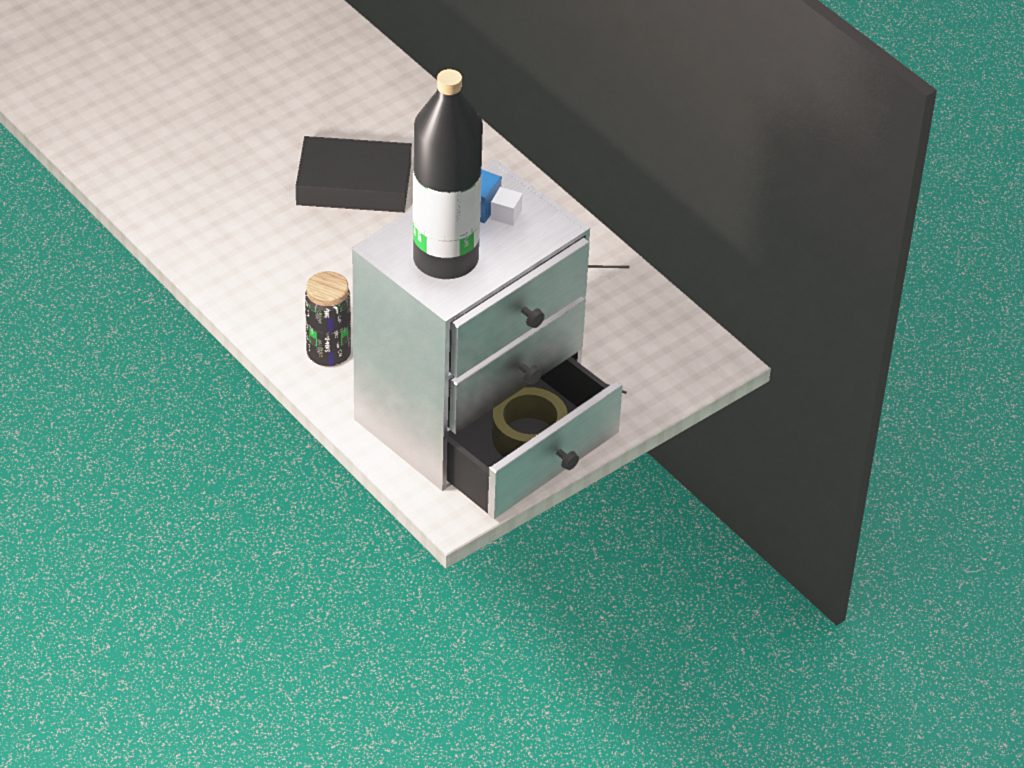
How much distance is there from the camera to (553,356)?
163.77 inches

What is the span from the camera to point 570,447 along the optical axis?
4.17 metres

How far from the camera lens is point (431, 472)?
416.6 centimetres

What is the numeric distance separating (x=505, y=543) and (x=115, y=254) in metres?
0.99

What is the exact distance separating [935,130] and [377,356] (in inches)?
81.19

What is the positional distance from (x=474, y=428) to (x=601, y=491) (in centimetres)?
97.2

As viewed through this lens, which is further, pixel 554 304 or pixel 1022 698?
pixel 1022 698

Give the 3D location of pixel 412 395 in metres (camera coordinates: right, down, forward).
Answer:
(-0.135, 0.016, 4.097)

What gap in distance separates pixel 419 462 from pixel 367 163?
59.9 cm

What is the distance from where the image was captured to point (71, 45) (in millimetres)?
4804

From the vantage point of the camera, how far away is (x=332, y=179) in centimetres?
454.5

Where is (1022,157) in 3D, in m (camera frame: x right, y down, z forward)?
(0.982, -0.436, 5.812)

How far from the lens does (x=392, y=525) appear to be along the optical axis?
5115 millimetres

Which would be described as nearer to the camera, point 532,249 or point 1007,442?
point 532,249

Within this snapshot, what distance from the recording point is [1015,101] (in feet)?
19.44

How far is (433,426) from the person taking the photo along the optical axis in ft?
13.44

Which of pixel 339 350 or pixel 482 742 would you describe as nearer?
pixel 339 350
